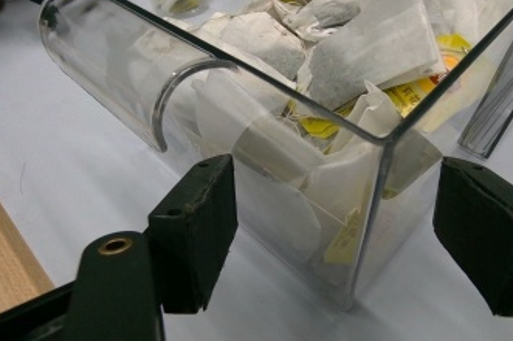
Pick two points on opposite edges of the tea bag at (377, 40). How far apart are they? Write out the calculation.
Actual size ≈ 5.6 cm
Edge pixels: (300, 69), (429, 22)
Size in pixels = √((429 - 300)² + (69 - 22)²) = 137 px
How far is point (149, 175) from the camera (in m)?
0.175
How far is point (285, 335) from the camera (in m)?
0.125
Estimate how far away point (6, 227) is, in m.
0.154
